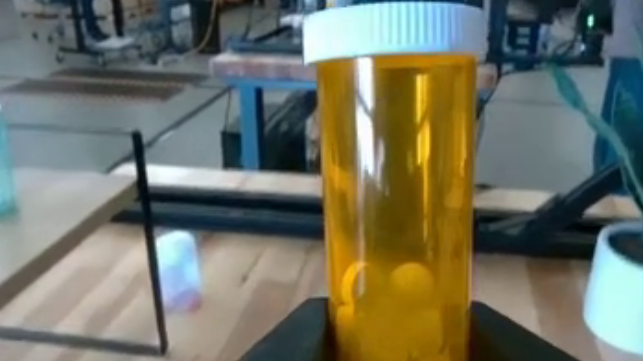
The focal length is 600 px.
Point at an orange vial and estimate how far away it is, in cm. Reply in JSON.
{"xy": [397, 52], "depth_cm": 8.6}
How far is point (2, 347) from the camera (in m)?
0.480
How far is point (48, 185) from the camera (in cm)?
39.9
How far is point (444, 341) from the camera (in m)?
0.094
